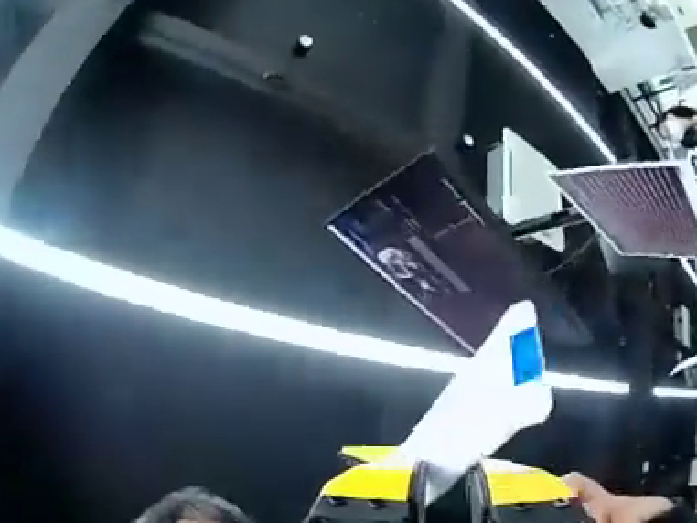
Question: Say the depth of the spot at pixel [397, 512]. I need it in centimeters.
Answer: Approximately 7.0 centimeters.

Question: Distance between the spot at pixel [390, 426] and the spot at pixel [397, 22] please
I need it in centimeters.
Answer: Approximately 347.7 centimeters.

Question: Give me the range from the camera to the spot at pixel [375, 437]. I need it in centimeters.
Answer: Approximately 246.8 centimeters.

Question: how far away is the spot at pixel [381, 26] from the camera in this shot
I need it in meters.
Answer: Approximately 3.067 meters.

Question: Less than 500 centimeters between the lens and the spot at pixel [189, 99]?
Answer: Yes.

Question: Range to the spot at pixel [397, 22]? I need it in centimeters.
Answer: Approximately 314.6 centimeters.

